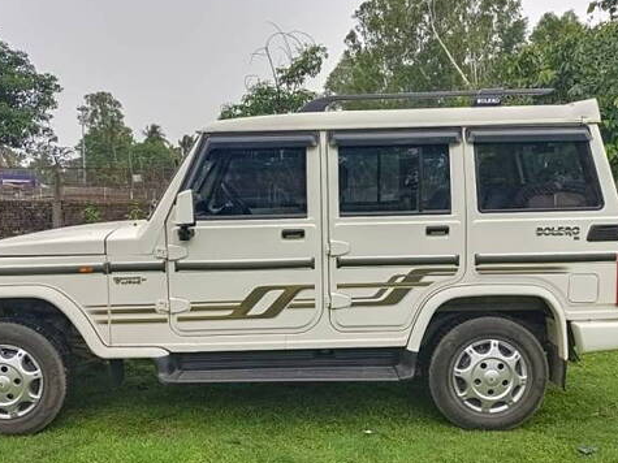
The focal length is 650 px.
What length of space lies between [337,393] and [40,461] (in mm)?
2149

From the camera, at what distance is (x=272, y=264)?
4.02m

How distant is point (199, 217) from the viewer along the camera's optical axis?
158 inches

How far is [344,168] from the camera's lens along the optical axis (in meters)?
4.06

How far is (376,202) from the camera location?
4.08 meters

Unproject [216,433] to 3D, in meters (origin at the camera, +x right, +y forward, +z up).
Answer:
(-0.59, 4.12, -1.30)

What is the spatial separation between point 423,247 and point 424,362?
0.89 metres

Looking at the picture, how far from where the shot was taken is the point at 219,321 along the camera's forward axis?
4.07 metres

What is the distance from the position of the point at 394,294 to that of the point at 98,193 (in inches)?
494

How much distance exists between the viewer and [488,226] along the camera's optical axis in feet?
13.3

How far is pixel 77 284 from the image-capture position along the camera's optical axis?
157 inches

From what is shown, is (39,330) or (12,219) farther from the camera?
(12,219)

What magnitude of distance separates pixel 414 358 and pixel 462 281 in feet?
1.88

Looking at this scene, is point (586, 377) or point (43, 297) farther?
point (586, 377)

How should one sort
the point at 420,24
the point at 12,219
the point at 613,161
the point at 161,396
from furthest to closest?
the point at 420,24 → the point at 12,219 → the point at 613,161 → the point at 161,396

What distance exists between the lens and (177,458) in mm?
3740

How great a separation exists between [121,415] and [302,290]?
160cm

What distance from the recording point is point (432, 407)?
4.60m

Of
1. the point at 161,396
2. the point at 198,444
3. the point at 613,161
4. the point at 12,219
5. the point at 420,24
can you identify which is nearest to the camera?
the point at 198,444

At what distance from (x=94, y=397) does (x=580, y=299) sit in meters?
3.52

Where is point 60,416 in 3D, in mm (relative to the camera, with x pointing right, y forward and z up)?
(-1685, 4335, -1257)

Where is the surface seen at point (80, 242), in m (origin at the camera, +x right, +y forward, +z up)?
(-1.42, 3.99, -0.07)
